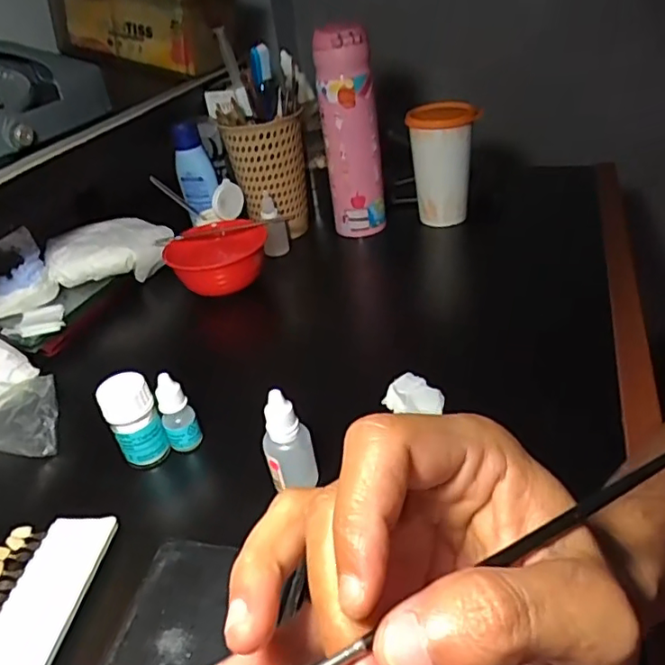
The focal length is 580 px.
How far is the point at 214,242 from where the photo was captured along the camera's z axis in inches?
24.53

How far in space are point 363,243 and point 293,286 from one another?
0.361 ft

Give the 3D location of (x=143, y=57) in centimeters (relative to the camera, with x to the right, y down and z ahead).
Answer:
(-22.4, -32.7, 68.3)

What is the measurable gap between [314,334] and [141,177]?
0.968ft

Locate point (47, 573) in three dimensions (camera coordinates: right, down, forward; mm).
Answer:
(-174, 147, 351)

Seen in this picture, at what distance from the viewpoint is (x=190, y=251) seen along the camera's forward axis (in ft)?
2.02

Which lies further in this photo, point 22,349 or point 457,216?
point 457,216

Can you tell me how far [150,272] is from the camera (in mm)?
658

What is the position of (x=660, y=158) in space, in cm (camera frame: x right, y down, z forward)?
(54.8, -29.1, 96.1)

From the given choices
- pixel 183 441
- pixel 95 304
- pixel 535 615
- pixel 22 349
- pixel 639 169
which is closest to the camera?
pixel 535 615

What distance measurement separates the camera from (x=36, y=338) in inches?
21.49

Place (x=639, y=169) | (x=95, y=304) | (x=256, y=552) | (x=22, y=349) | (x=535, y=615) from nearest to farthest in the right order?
(x=535, y=615), (x=256, y=552), (x=22, y=349), (x=95, y=304), (x=639, y=169)

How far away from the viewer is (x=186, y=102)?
68.9 cm

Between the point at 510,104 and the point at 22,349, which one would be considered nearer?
the point at 22,349

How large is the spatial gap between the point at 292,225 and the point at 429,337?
0.798 ft

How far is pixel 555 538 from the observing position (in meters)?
0.17

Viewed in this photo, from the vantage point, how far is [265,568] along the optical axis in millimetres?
165

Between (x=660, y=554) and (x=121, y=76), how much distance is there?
74.3cm

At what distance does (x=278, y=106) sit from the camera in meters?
0.60

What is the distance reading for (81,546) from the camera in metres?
0.36

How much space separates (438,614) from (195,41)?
669 mm

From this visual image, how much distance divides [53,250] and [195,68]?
264 millimetres

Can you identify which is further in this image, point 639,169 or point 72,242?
point 639,169
